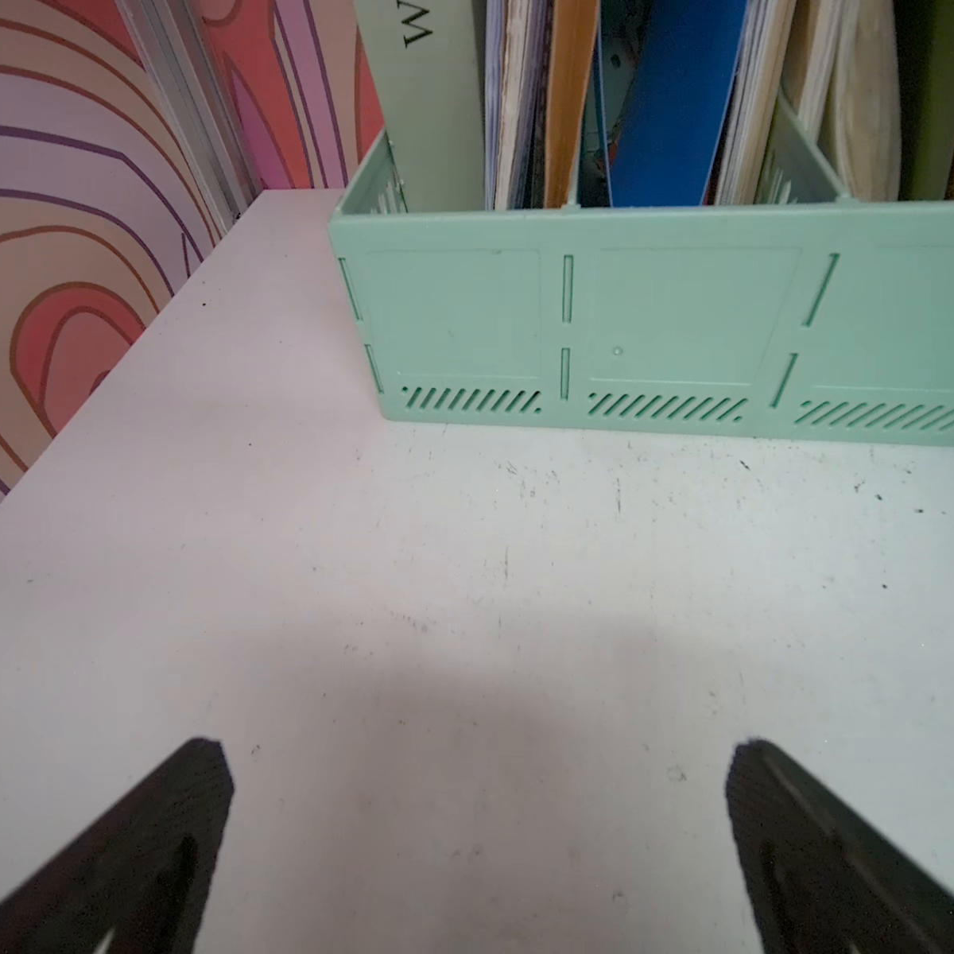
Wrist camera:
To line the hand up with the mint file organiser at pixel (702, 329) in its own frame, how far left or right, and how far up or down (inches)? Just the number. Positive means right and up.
[3, 2]
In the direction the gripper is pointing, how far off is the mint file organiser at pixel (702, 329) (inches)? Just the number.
5
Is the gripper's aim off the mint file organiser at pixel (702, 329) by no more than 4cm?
No.
